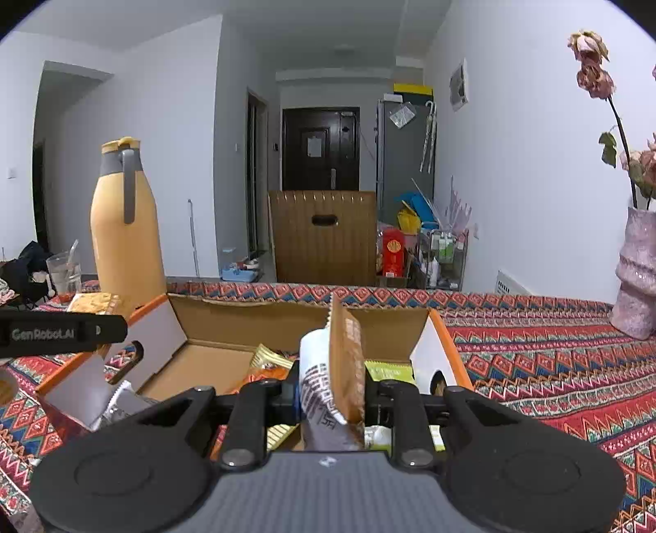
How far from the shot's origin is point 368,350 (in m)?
0.339

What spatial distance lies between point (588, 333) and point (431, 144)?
266.2 centimetres

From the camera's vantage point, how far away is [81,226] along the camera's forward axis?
8.621 feet

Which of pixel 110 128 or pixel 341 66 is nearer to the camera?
pixel 110 128

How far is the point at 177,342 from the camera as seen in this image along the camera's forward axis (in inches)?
13.78

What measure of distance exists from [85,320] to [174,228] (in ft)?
9.458

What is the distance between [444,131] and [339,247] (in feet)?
6.269

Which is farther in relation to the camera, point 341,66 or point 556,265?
point 341,66

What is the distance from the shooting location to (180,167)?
2.376 metres

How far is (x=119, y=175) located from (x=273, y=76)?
14.165ft

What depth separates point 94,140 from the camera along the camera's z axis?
225.1cm

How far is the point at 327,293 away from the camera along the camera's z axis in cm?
53.1

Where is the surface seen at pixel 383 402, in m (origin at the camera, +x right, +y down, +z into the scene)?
(0.018, 0.036, 0.097)

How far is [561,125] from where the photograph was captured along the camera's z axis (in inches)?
27.45

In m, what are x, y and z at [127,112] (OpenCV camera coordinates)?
(-2.037, -1.847, 2.156)

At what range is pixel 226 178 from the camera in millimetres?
2688

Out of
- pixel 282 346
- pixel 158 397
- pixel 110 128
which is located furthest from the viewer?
pixel 110 128
